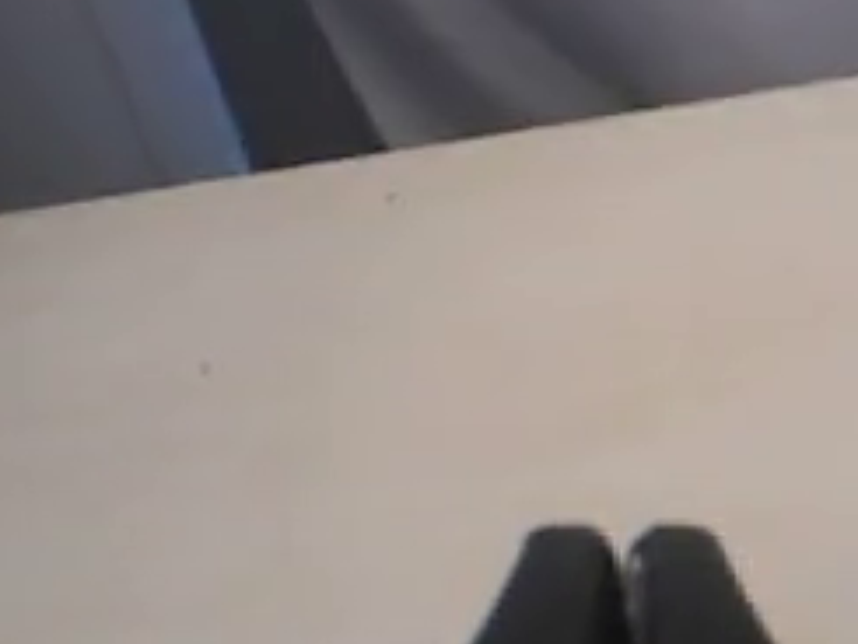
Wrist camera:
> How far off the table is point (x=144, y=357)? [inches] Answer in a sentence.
It's 0.0 in up.
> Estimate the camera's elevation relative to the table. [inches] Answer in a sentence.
The camera is at 11.7 in.
